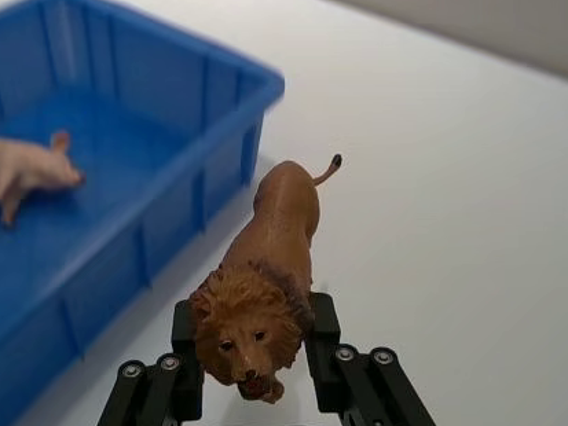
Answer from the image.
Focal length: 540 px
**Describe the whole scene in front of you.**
A brown toy lion is between your two black gripper fingers, facing the camera. To the left is a blue plastic bin with a pale pink toy pig inside. Everything is on a plain white surface.

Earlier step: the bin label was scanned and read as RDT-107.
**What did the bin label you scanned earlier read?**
The bin label read RDT-107.

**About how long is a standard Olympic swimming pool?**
50 metres

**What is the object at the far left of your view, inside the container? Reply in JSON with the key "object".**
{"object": "toy pig"}

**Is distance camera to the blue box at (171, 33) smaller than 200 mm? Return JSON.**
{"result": false}

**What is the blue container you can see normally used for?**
It is normally used for holding and storing small items.

